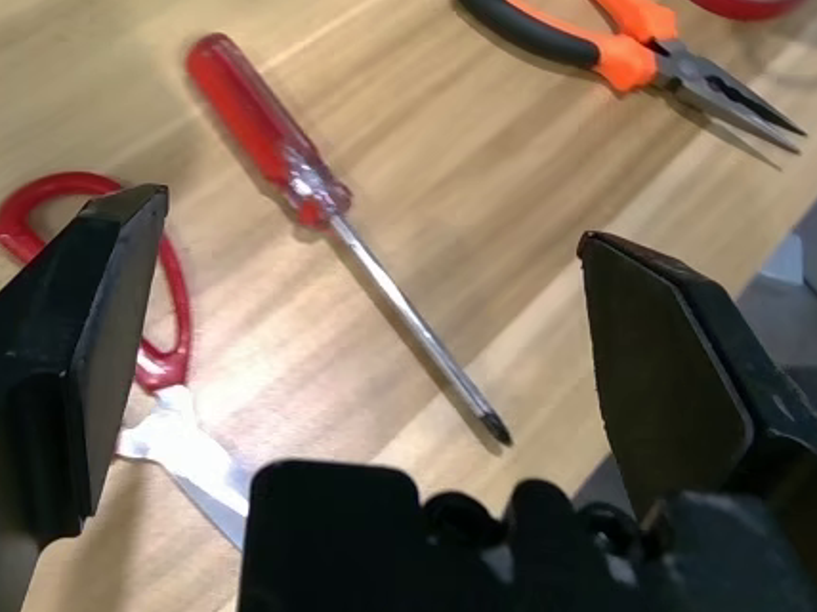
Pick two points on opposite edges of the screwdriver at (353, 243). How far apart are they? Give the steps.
Real span ≈ 18.3 cm
Opposite edges: (196, 43), (510, 444)
Apparent span = √((510 - 196)² + (444 - 43)²) = 509 px
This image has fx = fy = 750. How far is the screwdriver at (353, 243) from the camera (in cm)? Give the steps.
Depth = focal length × real span / apparent span = 750 × 18.3 / 509 = 27.0 cm
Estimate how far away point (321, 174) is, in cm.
27.3
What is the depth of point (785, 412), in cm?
7.9
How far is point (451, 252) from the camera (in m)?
0.280
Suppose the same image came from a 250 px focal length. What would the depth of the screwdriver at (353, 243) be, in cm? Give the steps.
Depth = focal length × real span / apparent span = 250 × 18.3 / 509 = 9.0 cm
